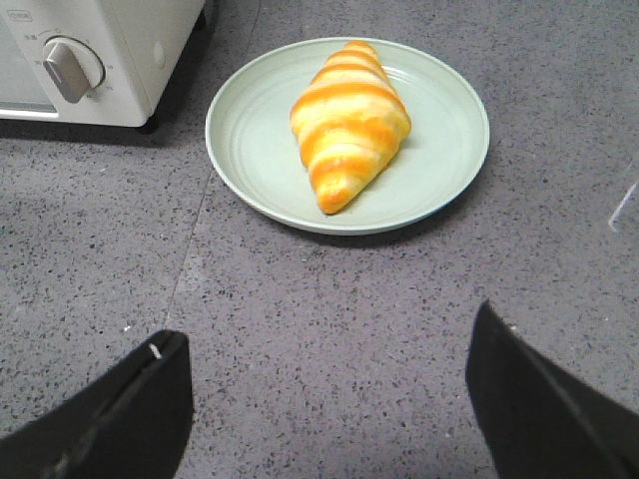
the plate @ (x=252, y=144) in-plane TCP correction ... Left 2.1 inches, up 0.0 inches
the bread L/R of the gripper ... Right
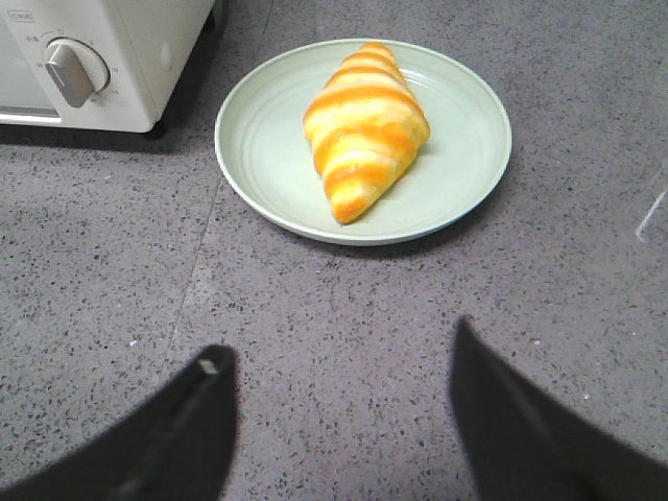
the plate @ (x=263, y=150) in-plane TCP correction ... Left 2.1 inches, up 0.0 inches
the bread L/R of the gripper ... Right
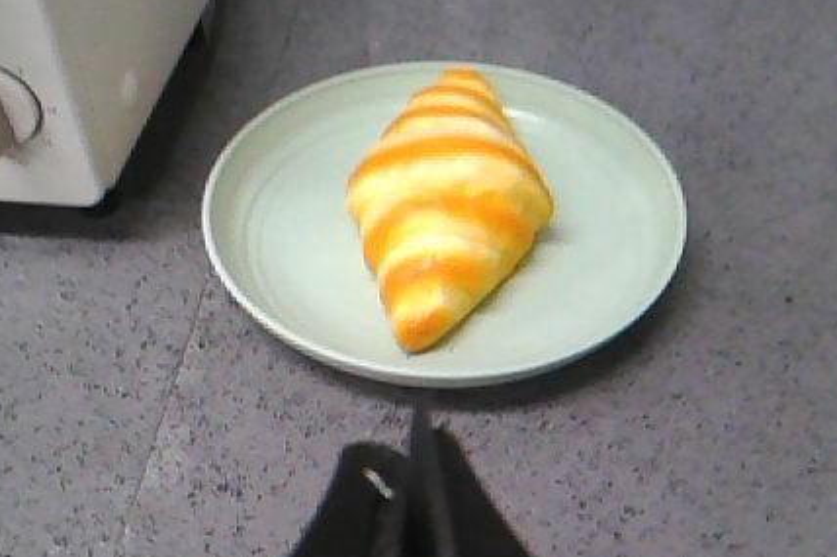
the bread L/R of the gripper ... Right
